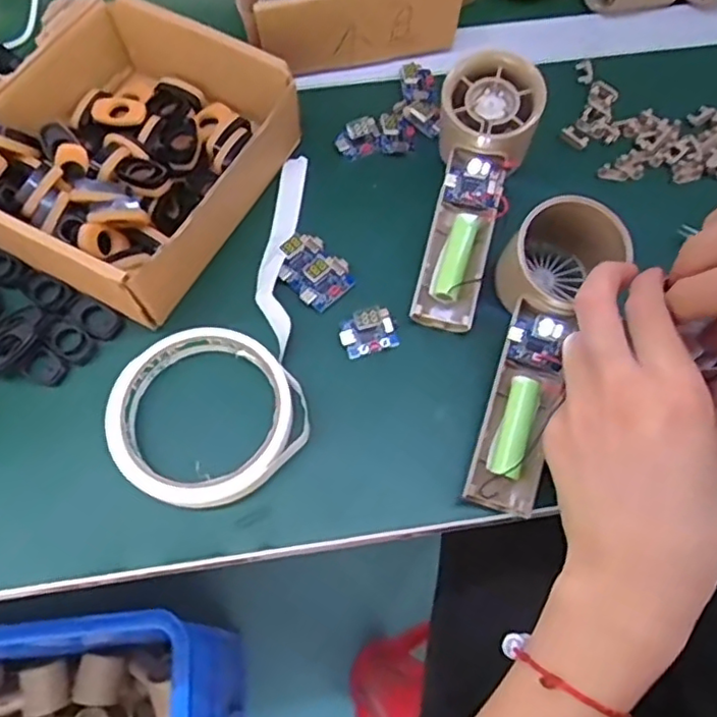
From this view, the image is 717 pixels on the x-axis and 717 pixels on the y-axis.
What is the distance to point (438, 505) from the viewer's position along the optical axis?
32.6cm

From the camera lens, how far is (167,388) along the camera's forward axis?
1.171ft

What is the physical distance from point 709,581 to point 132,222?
331mm

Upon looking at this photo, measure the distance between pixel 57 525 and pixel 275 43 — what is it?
311 mm

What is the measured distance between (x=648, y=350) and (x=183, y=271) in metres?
0.230

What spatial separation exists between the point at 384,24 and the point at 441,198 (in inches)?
5.33

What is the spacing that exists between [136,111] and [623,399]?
1.093 feet

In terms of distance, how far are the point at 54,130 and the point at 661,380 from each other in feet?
1.167

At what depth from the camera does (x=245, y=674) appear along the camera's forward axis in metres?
0.896

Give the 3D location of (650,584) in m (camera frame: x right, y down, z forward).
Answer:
(0.116, 0.090, 0.256)

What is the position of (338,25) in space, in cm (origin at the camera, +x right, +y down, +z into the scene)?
(-1.3, -21.6, 40.3)

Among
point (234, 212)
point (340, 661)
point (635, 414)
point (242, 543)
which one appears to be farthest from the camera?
point (340, 661)

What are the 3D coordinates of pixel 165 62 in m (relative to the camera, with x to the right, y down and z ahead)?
(-0.128, -0.196, 0.414)

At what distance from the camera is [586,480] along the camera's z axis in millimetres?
270

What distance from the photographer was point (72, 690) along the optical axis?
2.715 ft

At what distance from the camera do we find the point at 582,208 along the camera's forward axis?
320 mm

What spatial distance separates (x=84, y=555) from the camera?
1.035 feet

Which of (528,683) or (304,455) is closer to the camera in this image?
(528,683)

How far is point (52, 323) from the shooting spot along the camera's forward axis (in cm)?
35.9

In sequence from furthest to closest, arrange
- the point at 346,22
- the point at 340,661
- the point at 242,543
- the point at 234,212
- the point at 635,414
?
1. the point at 340,661
2. the point at 346,22
3. the point at 234,212
4. the point at 242,543
5. the point at 635,414

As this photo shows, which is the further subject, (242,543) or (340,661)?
(340,661)

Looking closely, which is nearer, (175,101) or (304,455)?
(304,455)

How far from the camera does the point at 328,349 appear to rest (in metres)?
0.357
